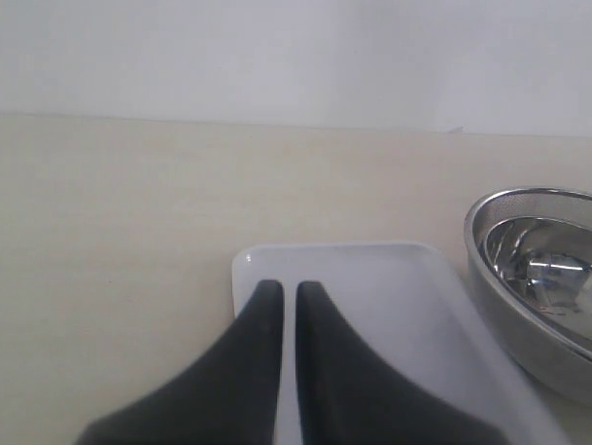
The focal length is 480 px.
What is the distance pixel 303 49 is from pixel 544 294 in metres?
0.430

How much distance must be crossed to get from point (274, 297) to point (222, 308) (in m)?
0.280

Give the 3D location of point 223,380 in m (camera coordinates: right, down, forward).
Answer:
(-0.011, 0.023, 0.071)

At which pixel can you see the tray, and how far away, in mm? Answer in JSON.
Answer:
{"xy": [386, 285], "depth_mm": 416}

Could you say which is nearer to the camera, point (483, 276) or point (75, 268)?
point (483, 276)

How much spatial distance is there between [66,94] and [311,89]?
13.05 inches

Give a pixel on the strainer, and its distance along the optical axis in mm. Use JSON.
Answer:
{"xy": [503, 295], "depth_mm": 307}

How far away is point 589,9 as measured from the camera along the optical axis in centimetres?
63.7

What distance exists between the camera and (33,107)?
650 mm

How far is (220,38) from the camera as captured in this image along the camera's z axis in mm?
615

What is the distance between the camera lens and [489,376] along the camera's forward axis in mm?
342

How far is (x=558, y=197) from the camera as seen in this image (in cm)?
42.4

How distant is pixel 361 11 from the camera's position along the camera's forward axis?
61.2 cm

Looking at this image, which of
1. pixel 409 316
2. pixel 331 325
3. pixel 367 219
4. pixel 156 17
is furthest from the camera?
pixel 156 17

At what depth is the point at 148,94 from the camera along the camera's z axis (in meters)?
0.652

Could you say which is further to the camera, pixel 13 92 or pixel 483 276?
pixel 13 92

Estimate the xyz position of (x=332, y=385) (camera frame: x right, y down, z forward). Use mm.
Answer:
(5, 24, 71)

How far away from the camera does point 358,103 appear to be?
690 mm

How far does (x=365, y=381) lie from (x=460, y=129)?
2.371 ft
